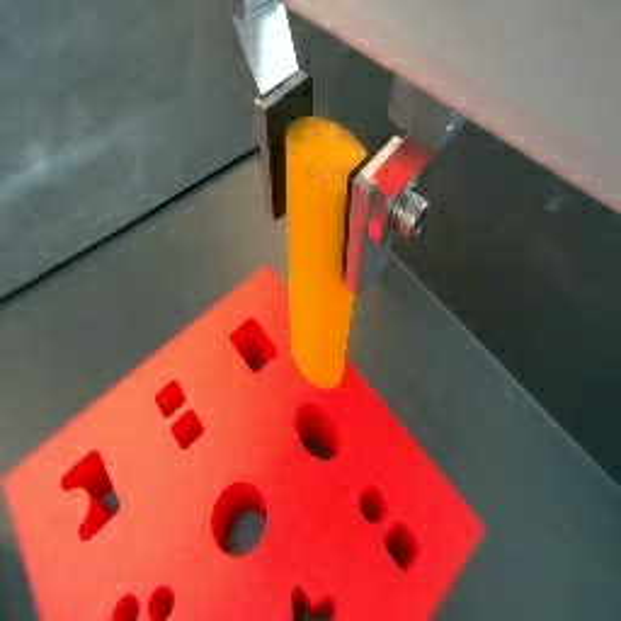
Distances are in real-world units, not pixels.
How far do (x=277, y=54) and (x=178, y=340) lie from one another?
0.217m

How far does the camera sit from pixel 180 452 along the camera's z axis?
26.4 cm

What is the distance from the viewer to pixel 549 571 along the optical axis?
0.910 ft

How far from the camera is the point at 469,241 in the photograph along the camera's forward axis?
0.345 m

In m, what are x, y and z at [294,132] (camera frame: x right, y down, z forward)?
(-0.003, -0.049, 0.138)

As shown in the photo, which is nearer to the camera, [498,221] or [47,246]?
[498,221]

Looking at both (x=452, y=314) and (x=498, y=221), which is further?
(x=452, y=314)

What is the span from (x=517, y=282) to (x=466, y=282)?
0.048 meters

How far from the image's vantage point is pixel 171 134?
448mm

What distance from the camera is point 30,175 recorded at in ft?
1.276

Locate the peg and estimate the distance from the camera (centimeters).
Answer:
(321, 246), 14.4 centimeters

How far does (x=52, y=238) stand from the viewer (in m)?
0.398

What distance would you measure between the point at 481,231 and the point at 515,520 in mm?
181

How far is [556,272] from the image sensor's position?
294 mm

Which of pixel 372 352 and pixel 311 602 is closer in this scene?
pixel 311 602

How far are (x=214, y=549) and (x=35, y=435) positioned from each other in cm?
19.3

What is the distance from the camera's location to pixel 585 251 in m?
0.273

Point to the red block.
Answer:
(246, 498)

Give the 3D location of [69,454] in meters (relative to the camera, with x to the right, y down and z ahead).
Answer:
(-0.164, 0.076, 0.262)
